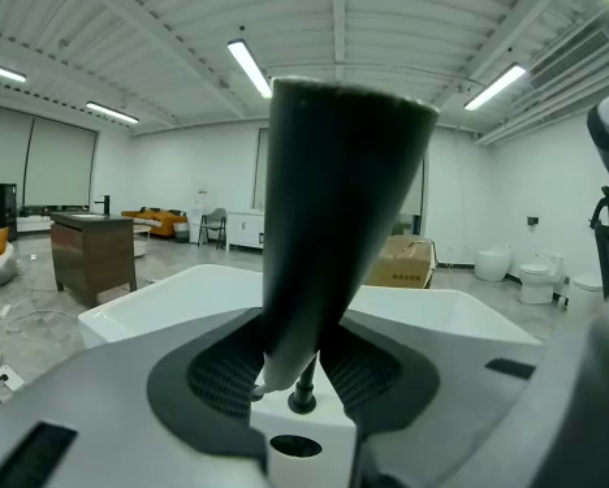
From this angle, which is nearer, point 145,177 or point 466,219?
point 466,219

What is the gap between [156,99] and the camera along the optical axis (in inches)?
100.81

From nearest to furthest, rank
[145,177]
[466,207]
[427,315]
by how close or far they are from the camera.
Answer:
1. [427,315]
2. [466,207]
3. [145,177]

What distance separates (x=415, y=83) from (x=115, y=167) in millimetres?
6731

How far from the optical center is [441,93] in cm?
224.3

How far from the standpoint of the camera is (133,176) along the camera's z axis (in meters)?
4.084

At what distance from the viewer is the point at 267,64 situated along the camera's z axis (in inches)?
79.18

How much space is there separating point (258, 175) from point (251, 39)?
2460mm

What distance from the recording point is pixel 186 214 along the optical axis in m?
4.129

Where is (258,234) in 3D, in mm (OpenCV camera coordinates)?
(-820, -153, 3443)

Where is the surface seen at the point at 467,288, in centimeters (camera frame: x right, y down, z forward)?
(247.2, 74.5, 256.7)

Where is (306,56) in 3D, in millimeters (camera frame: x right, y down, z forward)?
(63, -2396, 1861)

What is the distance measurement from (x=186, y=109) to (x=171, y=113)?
1.557ft

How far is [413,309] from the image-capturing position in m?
0.947

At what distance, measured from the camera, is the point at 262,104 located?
3.216 metres

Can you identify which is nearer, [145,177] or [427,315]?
[427,315]

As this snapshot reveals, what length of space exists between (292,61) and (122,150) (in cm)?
489.3

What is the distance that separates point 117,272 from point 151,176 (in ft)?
13.760

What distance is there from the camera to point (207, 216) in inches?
148.40

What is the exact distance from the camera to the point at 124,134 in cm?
346.7

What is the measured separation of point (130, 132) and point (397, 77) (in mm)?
6257

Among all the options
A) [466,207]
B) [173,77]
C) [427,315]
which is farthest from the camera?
[466,207]

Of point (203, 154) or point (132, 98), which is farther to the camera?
point (203, 154)
